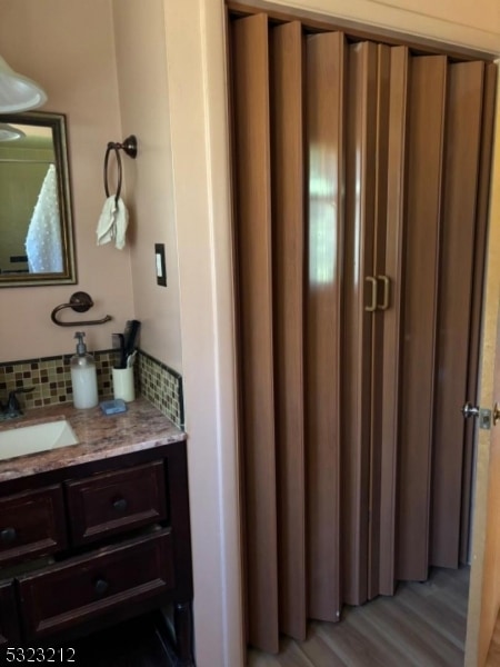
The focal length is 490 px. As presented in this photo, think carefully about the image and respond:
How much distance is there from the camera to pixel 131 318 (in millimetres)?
1841

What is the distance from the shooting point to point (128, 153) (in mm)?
1613

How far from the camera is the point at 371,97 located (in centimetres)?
155

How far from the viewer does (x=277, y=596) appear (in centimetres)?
165

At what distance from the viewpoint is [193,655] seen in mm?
1545

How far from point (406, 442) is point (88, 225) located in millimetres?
1443

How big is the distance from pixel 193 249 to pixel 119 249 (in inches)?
20.9

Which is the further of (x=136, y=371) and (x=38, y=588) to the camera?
(x=136, y=371)

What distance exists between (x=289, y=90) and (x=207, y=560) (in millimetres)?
1438

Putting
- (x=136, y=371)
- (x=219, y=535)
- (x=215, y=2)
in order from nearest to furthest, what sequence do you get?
1. (x=215, y=2)
2. (x=219, y=535)
3. (x=136, y=371)

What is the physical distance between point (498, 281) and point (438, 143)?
2.17ft

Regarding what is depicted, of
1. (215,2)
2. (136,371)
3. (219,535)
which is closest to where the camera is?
(215,2)

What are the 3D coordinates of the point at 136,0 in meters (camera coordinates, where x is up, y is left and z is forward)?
(0.97, 0.33, 1.42)

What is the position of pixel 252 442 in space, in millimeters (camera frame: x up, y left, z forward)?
(-352, -9, 1566)

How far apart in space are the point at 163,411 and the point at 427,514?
1.16 metres

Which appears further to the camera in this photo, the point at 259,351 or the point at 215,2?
the point at 259,351

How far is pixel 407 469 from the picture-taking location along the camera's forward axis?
1.92 m

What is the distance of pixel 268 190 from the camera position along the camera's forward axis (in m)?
1.43

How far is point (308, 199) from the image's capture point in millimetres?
1537

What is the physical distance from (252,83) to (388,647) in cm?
190

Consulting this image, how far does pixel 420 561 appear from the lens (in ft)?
6.52

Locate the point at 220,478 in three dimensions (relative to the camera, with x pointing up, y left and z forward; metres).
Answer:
(-0.44, 0.09, 1.48)
